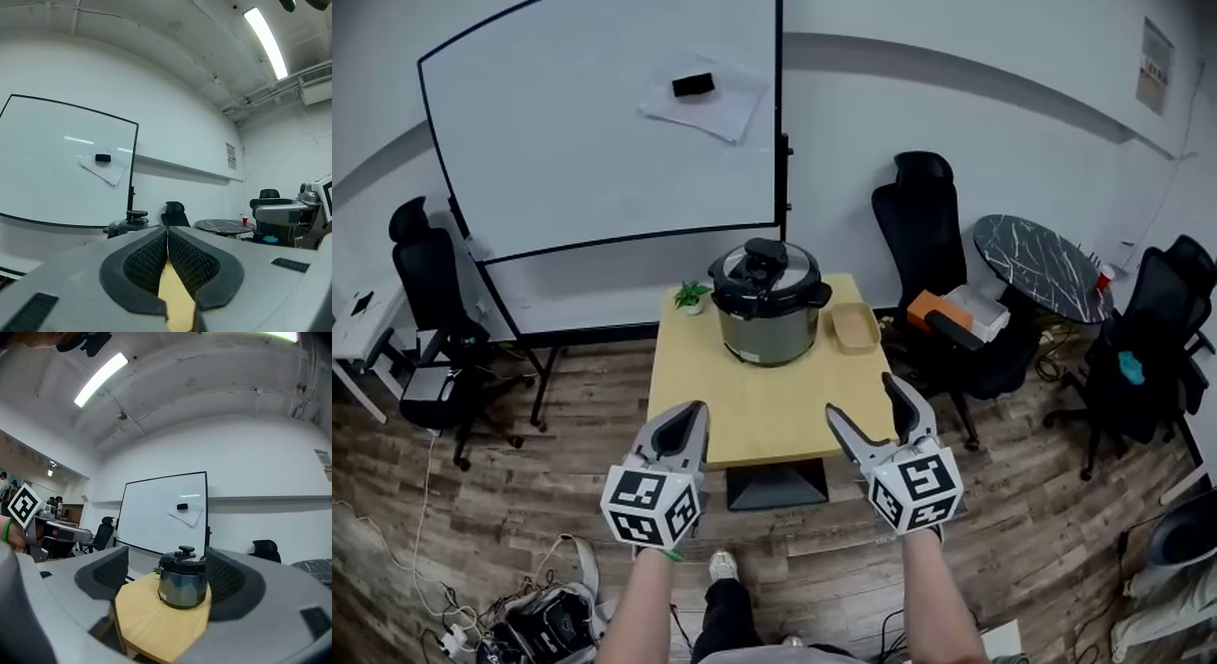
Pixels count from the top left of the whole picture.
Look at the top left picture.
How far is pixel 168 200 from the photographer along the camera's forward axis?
1.400 meters

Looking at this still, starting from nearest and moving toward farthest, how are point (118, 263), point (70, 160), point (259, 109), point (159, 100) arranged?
point (118, 263)
point (70, 160)
point (159, 100)
point (259, 109)

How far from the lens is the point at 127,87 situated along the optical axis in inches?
46.82

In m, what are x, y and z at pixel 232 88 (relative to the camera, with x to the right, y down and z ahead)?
(1.387, -1.627, 2.015)

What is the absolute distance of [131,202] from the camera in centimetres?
85.5

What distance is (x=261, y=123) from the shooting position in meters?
2.419

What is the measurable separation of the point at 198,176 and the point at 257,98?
2.296 m

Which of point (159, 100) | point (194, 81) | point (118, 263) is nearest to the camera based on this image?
point (118, 263)

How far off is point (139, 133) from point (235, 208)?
98.91 inches

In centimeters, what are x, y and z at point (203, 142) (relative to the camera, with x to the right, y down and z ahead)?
(60.2, -37.2, 180.0)

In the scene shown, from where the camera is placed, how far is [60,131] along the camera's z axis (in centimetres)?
64.1

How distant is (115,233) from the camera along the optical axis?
37.4 centimetres

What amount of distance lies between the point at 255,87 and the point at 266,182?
206.2 cm

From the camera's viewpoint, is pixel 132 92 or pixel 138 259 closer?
pixel 138 259

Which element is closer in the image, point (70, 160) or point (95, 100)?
point (70, 160)

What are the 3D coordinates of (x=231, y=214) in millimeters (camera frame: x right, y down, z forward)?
(1405, 1015, 2194)

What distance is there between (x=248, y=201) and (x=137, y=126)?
2.848m

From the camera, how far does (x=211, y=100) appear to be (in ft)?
7.373

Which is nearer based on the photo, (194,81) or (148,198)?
(148,198)

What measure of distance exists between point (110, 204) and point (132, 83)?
137.0 cm

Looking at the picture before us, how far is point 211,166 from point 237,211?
1.475 metres

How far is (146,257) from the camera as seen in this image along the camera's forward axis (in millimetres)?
72

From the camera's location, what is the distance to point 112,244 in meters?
0.071
